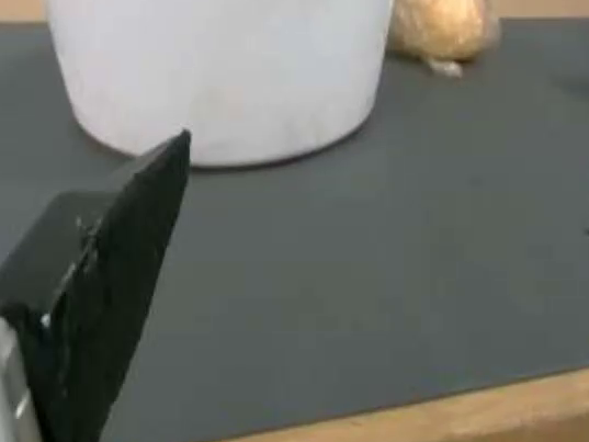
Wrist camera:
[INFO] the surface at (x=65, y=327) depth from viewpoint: 83 mm.
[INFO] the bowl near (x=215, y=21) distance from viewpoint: 231 mm.
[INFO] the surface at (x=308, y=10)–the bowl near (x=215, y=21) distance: 42 mm.
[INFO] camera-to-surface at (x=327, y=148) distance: 291 mm.
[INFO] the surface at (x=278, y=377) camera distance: 173 mm.
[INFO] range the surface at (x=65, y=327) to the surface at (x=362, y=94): 233 mm.
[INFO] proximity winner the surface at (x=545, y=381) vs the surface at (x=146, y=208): The surface at (x=146, y=208).
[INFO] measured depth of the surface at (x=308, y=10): 240 mm.
